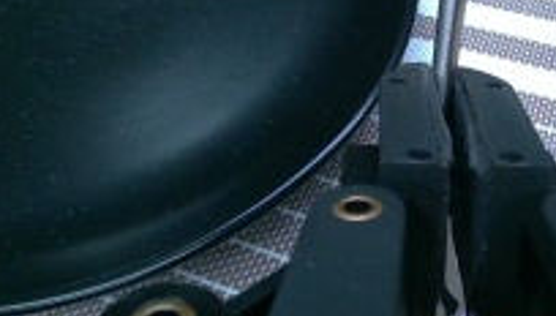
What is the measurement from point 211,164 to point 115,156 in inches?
1.20

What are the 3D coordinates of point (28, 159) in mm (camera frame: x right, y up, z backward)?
(-68, 0, -183)

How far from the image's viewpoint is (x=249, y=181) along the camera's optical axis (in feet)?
0.493

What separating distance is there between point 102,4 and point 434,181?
0.560 feet

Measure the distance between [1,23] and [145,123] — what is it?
0.243ft

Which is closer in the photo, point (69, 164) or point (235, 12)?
point (69, 164)

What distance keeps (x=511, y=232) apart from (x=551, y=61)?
0.415 ft

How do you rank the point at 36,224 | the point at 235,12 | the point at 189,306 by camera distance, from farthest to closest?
1. the point at 235,12
2. the point at 36,224
3. the point at 189,306

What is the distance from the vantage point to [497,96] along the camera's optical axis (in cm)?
9.0

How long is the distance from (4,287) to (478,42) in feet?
0.487

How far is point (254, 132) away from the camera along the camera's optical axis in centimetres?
17.0

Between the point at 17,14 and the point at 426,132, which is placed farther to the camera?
the point at 17,14

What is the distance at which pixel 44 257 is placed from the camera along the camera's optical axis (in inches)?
5.94

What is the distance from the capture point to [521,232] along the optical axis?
0.074 m

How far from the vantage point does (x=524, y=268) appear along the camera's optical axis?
0.246 feet

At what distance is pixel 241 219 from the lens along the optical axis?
0.454 ft

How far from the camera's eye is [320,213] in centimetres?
7.2

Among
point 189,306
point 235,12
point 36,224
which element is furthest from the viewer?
point 235,12

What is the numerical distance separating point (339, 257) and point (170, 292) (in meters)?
0.018

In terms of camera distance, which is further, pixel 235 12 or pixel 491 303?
pixel 235 12

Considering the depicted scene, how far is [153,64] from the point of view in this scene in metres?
0.196

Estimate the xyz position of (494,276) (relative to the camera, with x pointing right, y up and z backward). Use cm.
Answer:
(2.9, -1.6, -7.8)

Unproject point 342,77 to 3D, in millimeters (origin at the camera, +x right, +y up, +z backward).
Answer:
(19, 23, -167)
